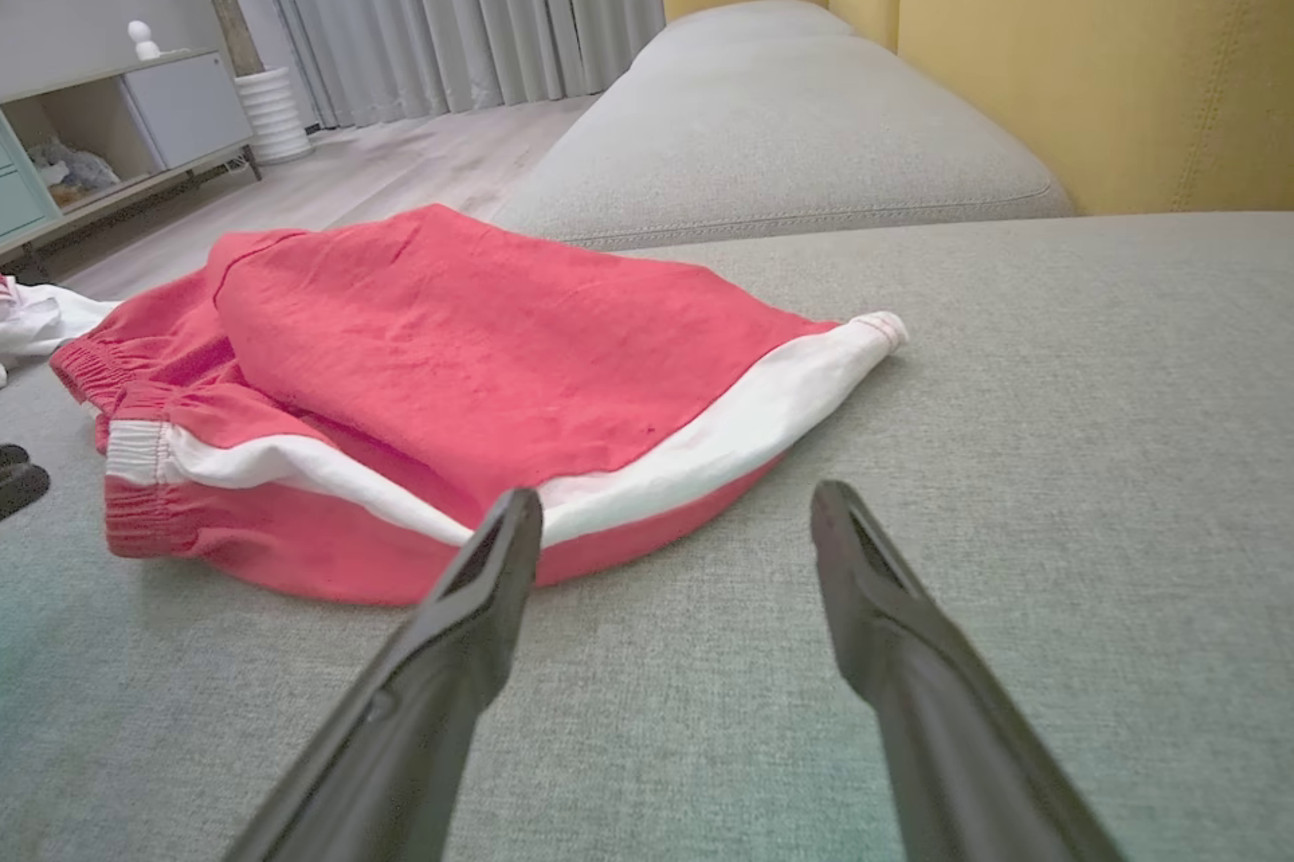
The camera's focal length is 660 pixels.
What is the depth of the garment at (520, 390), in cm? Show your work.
True size ~ 27.1 cm
Edges: (103, 448), (904, 337)
Size in pixels = sqrt((904 - 103)**2 + (448 - 337)**2) = 809 px
Depth = focal length * true size / size in pixels = 660 * 27.1 / 809 = 22.1 cm
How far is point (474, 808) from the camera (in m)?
0.16
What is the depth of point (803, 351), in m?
0.23
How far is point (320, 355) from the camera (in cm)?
24.1
